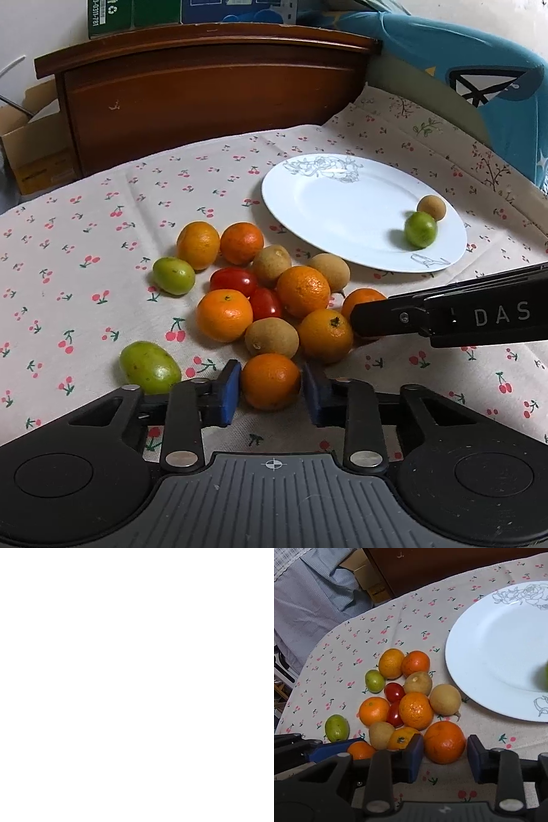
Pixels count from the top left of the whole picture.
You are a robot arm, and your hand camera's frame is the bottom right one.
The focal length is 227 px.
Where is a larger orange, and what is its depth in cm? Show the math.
Pixel: (444, 741)
Opposite edges: (442, 721), (447, 764)
Size in pixels = √((447 - 442)² + (764 - 721)²) = 43 px
True size ≈ 3.3 cm
Depth = focal length · true size / size in pixels = 227 · 3.3 / 43 = 17.4 cm
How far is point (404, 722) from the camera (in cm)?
19.3
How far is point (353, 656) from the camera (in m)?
0.341
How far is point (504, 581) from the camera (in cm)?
31.6
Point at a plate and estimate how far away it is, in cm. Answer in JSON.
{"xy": [508, 640], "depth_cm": 23.0}
